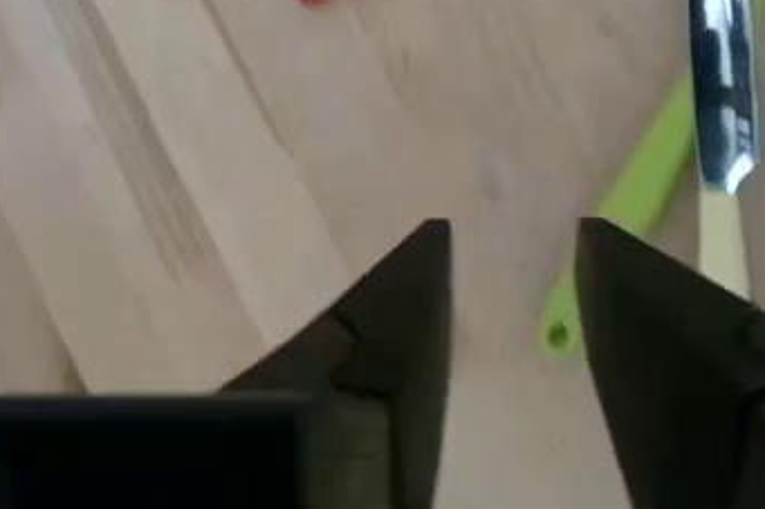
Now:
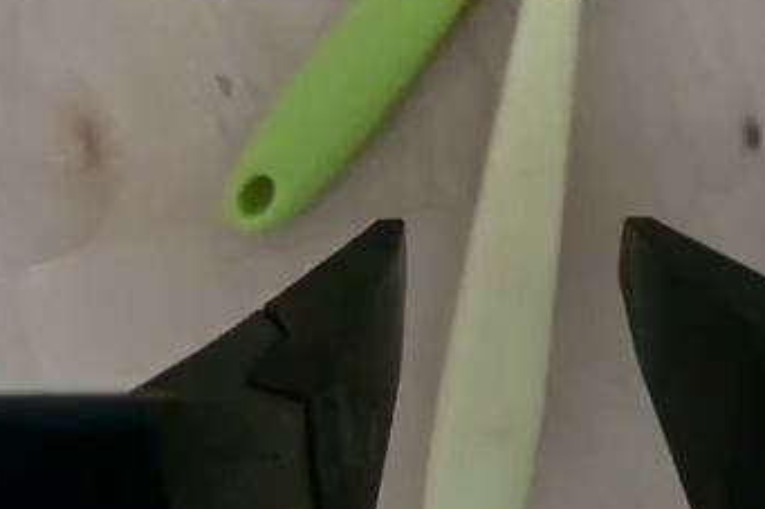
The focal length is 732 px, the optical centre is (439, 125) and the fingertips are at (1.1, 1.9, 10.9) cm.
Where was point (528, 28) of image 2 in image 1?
[706, 222]
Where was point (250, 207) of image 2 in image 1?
[555, 342]
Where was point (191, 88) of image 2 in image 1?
[507, 273]
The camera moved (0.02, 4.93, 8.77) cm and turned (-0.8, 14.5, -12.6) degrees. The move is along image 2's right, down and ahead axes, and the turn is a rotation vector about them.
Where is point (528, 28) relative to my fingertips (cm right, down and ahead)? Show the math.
Same point in image 1: (706, 222)
Lens distortion: small
Corrected for the turn = (706, 222) rotated by (0.8, -14.5, 12.6) degrees = (487, 240)
Shift in y = 240 - 28 = 212 px
Pixels from centre = 240 - 125 = 115 px
Depth = (focal length * move down - pixels from centre * move ahead) / shift = (732 * 4.93 - 115 * 8.77) / 212 = (3608.76 - 1008.55) / 212 = 2600.21 / 212 = 12.3 cm
Right of the camera = (x - centre x) * depth / focal length = (528 - 439) * 12.3 / 732 = 1.5 cm
Down from the camera = (y - centre y) * depth / focal length = (28 - 125) * 12.3 / 732 = -1.6 cm
From the fingertips = (right, down, depth) - fingertips = (1.5, -1.6, 12.3) - (1.1, 1.9, 10.9) = (0.4, -3.5, 1.4) cm
Between the fingers? no
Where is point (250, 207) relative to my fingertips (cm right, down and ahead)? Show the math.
Same point in image 1: (555, 342)
Lens distortion: small
Corrected for the turn = (555, 342) rotated by (0.8, -14.5, 12.6) degrees = (321, 331)
Shift in y = 331 - 207 = 124 px
Pixels from centre = 331 - 125 = 206 px
Depth = (focal length * move down - pixels from centre * move ahead) / shift = (732 * 4.93 - 206 * 8.77) / 124 = (3608.76 - 1806.62) / 124 = 1802.14 / 124 = 14.5 cm
Right of the camera = (x - centre x) * depth / focal length = (250 - 439) * 14.5 / 732 = -3.7 cm
Down from the camera = (y - centre y) * depth / focal length = (207 - 125) * 14.5 / 732 = 1.6 cm
From the fingertips = (right, down, depth) - fingertips = (-3.7, 1.6, 14.5) - (1.1, 1.9, 10.9) = (-4.8, -0.3, 3.6) cm
Between the fingers? no
